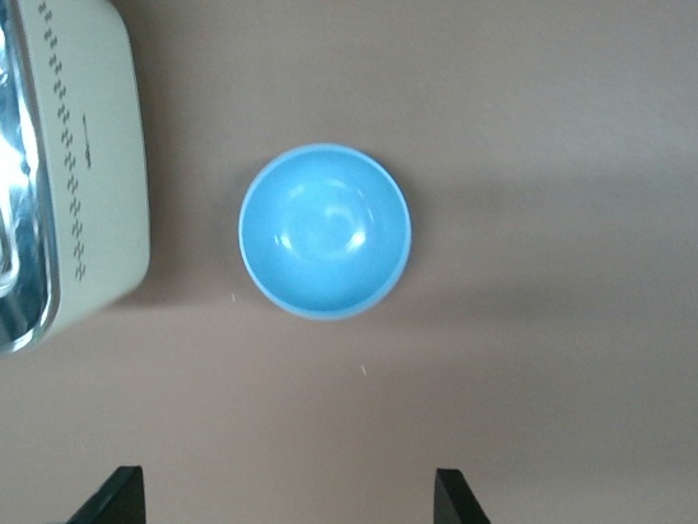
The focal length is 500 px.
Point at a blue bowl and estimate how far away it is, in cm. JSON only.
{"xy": [325, 230], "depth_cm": 43.5}
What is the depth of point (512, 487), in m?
0.501
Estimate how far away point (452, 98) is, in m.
0.409
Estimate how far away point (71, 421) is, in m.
0.493
